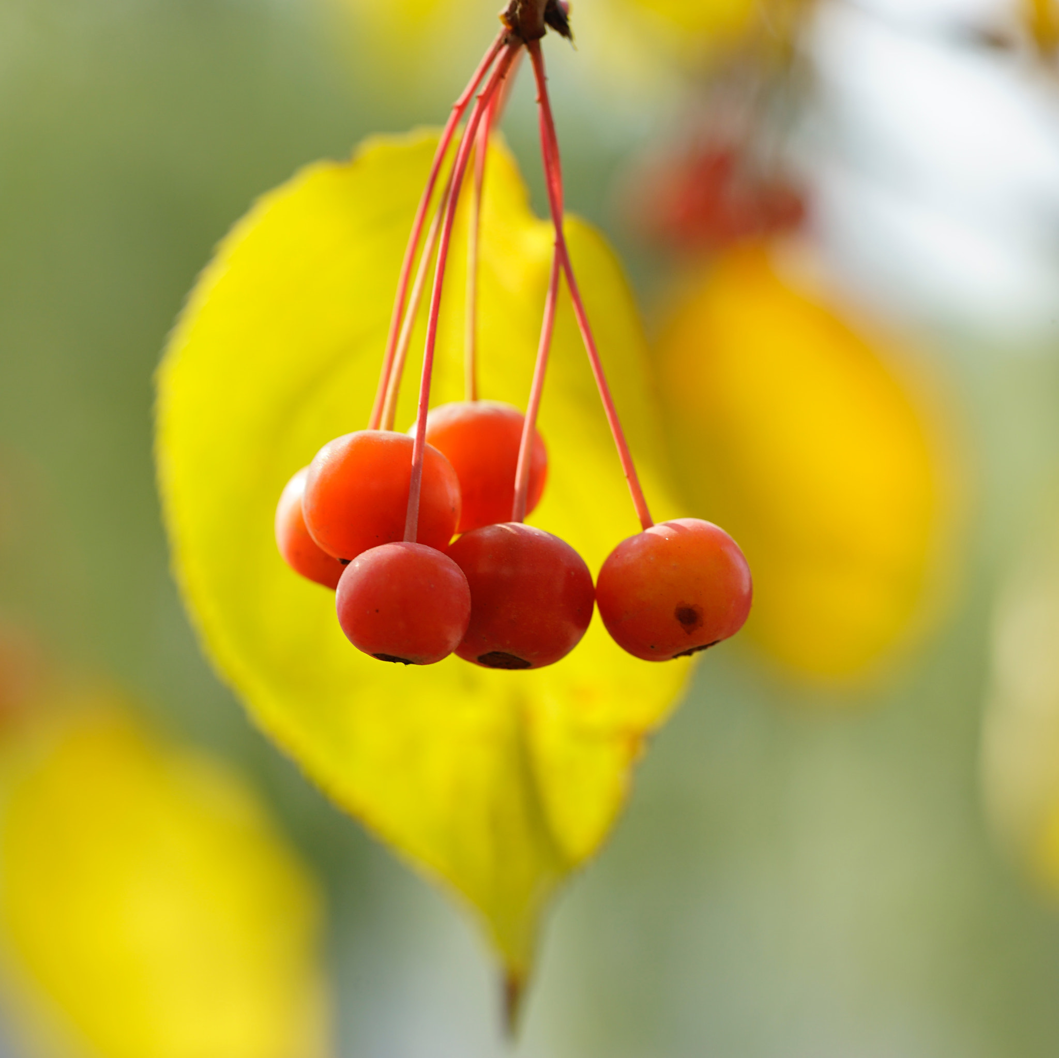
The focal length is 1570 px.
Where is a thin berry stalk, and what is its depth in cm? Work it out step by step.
Location: (438, 286)
Opposite edges: (405, 535), (511, 44)
Size in the image = sqrt((511 - 405)**2 + (535 - 44)**2) = 502 px
Real size ~ 3.5 cm
Distance = focal length * real size / size in the image = 1570 * 3.5 / 502 = 10.9 cm
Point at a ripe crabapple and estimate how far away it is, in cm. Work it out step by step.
Location: (674, 589)
Opposite edges: (601, 616), (745, 563)
Size in the image = sqrt((745 - 601)**2 + (616 - 563)**2) = 153 px
Real size ~ 1.0 cm
Distance = focal length * real size / size in the image = 1570 * 1.0 / 153 = 10.3 cm
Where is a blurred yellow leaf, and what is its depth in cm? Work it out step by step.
Location: (285, 634)
Opposite edges: (317, 164), (520, 977)
Size in the image = sqrt((520 - 317)**2 + (977 - 164)**2) = 838 px
Real size ~ 7.2 cm
Distance = focal length * real size / size in the image = 1570 * 7.2 / 838 = 13.5 cm
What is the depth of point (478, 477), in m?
0.117
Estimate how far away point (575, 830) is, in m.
0.131
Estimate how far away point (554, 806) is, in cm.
13.2
